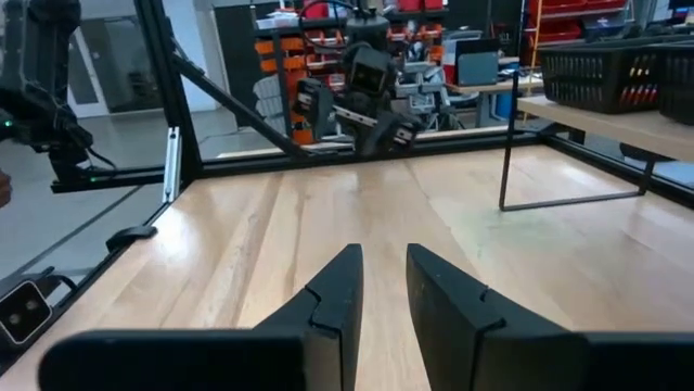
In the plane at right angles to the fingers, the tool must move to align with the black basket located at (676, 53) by 0.223 metres right and 0.064 metres up.
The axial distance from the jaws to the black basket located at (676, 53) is 0.175 metres.
